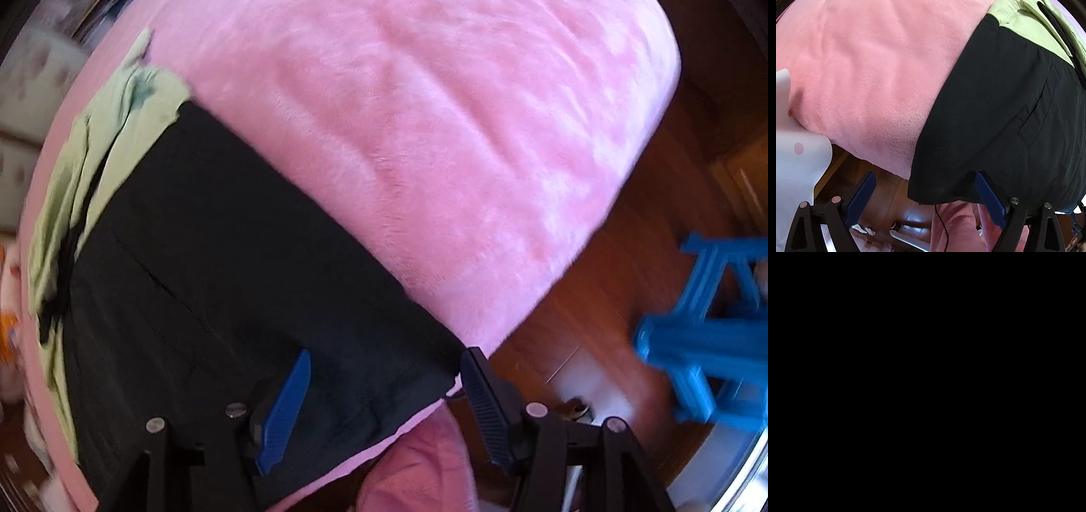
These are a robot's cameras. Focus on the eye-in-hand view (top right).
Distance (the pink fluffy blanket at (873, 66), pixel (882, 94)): 3.4 cm
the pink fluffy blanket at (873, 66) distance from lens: 12.2 cm
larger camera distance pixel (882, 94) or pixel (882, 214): pixel (882, 214)
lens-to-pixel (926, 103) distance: 12.6 cm
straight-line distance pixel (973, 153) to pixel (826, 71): 20.2 cm
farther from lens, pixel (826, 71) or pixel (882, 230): pixel (882, 230)
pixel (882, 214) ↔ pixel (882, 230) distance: 19.4 cm
